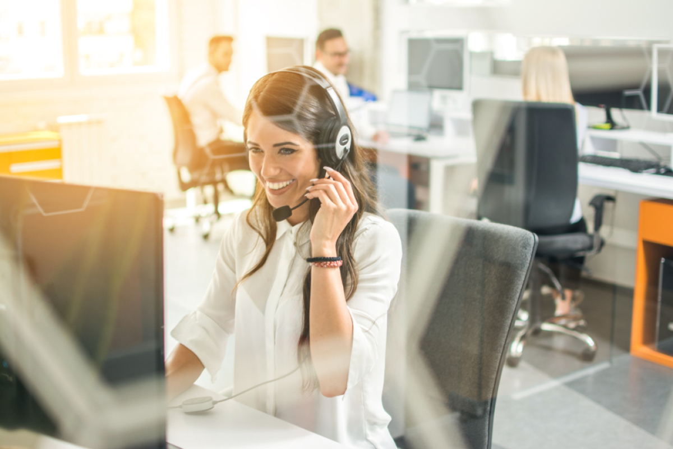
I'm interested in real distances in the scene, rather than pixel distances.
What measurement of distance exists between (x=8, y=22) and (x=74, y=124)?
1.02ft

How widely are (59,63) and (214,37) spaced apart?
551 mm

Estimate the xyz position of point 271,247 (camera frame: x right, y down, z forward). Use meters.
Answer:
(-0.09, 0.03, 0.91)

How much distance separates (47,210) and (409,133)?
281cm

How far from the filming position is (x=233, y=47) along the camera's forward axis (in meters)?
2.13

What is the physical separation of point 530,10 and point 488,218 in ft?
3.37

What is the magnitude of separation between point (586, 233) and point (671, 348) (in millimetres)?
461

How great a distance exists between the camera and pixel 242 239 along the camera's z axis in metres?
0.93

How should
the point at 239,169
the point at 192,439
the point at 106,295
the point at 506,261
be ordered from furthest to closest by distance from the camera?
the point at 239,169 → the point at 506,261 → the point at 192,439 → the point at 106,295

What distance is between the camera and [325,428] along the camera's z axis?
34.0 inches

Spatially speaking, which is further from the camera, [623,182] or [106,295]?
[623,182]

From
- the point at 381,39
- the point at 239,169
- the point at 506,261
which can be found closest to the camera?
the point at 506,261

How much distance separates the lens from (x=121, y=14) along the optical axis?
1.87 meters

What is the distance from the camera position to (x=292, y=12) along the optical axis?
6.91 ft

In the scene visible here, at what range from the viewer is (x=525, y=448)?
1.67 meters

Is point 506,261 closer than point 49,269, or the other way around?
point 49,269

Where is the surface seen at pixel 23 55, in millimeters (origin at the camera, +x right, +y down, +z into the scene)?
(-811, -437, 1687)

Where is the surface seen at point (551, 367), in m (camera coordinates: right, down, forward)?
(0.69, 0.46, 2.10)

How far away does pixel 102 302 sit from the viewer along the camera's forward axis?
20.9 inches

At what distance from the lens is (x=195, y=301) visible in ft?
7.11

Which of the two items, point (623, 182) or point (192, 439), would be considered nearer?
point (192, 439)

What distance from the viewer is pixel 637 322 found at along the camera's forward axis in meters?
2.16

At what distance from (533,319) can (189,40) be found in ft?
5.06
